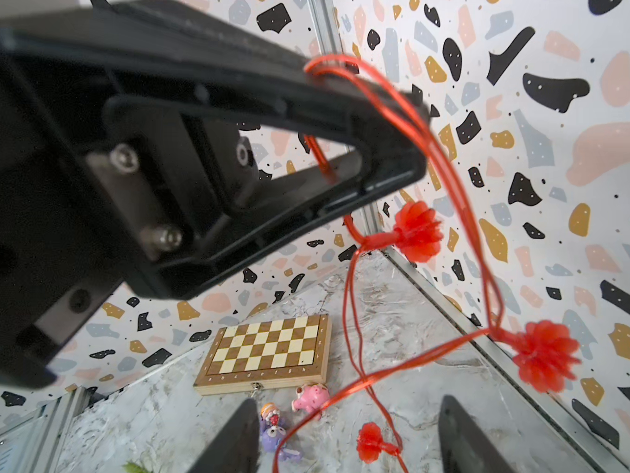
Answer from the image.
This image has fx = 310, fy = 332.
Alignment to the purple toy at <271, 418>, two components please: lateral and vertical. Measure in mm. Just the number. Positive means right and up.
[-120, -350]

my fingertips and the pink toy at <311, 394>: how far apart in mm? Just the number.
433

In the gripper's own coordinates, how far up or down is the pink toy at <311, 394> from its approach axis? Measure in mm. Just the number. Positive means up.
-335

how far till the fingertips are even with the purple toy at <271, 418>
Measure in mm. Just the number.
241

